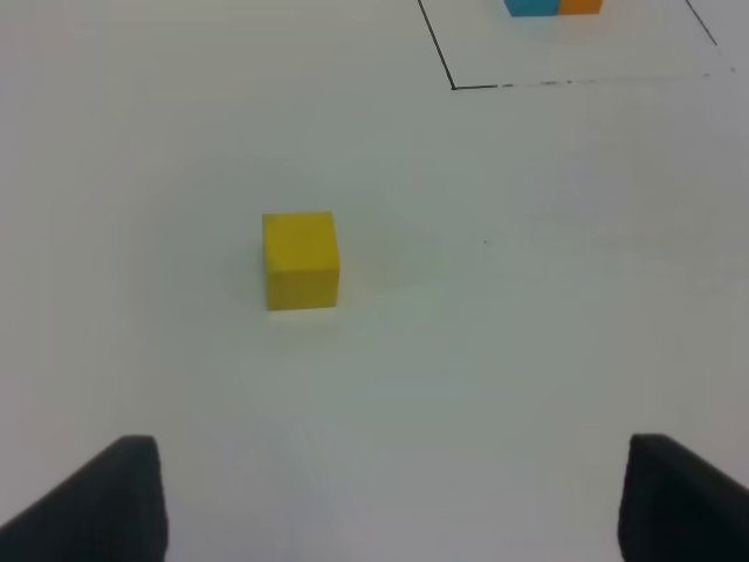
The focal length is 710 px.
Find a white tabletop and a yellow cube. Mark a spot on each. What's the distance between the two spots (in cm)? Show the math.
White tabletop: at (527, 351), depth ≈ 39.6 cm
Yellow cube: at (302, 259), depth ≈ 37.7 cm
Gap in the image plane ≈ 13.3 cm
Depth gap = 39.6 - 37.7 = 1.9 cm
Total distance = sqrt(gap in the image plane^2 + depth gap^2) = sqrt(13.3^2 + 1.9^2) = 13.4 cm
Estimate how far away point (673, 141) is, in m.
0.498
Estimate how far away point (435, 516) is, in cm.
34.2
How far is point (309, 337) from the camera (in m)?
0.391
